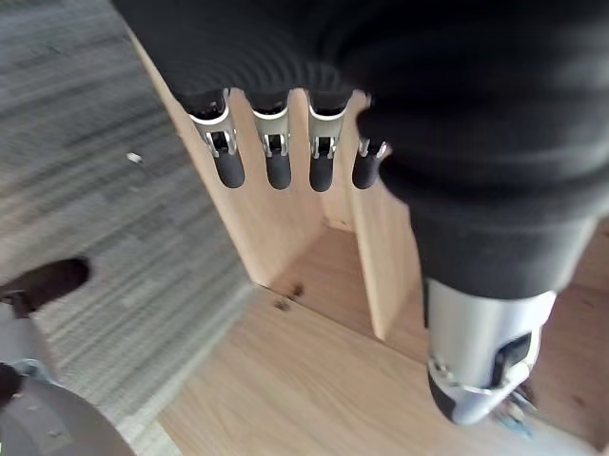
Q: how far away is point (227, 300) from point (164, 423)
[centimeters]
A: 32.1
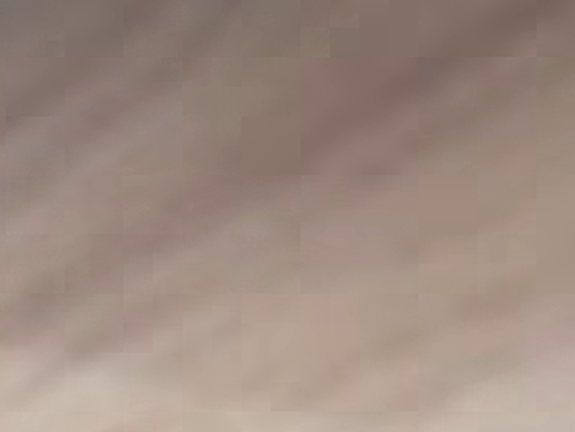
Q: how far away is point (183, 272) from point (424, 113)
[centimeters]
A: 1.1
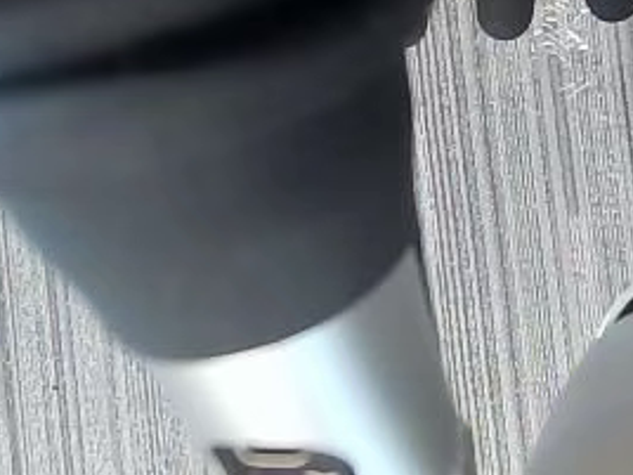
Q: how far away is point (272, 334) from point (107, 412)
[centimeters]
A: 75.9
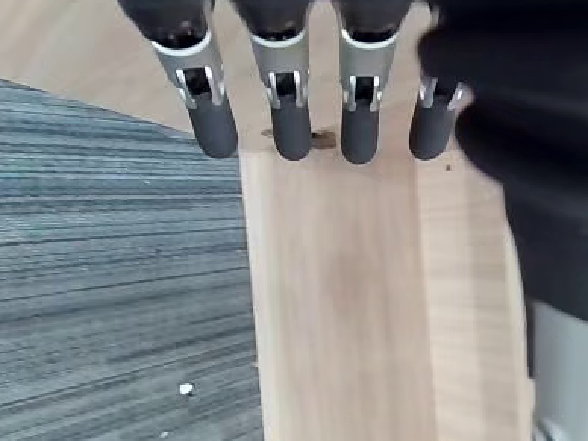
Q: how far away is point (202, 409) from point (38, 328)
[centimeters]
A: 24.2
